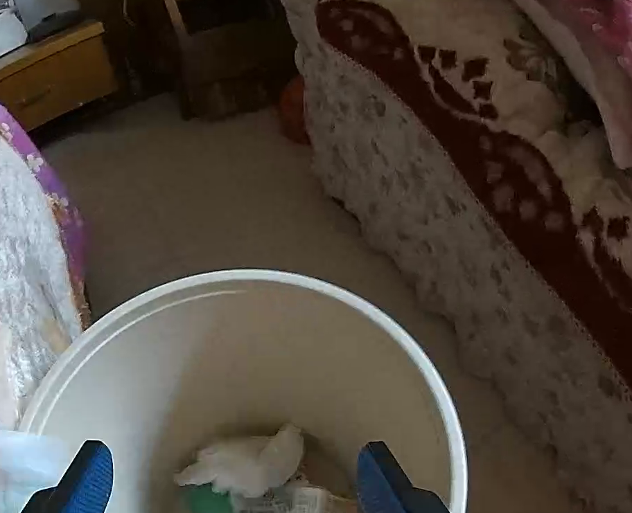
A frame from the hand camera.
Prompt: Check which of the pale plastic wrapper near column 30, row 462 and the spot at column 321, row 357 is farther from the camera.
Response: The spot at column 321, row 357.

Prompt: Estimate the distance from the camera to the white trash bucket near column 446, row 403. (in cm) Say it as you would aloud.
Response: Twenty-two centimetres.

Prompt: Check: the spot at column 63, row 415 nearer than 10 centimetres to camera? Return a boolean.
Response: False

Prompt: Which is the far one, the spot at column 424, row 283 or the spot at column 27, row 95?
Response: The spot at column 27, row 95.

Prompt: I need to know which of the spot at column 49, row 355 and the spot at column 389, row 307 is farther from the camera.
Response: The spot at column 389, row 307.

Prompt: Work out how far the spot at column 1, row 481 is from the camera's viewpoint. (in cm) Say it as you would aloud.
Response: Sixteen centimetres.

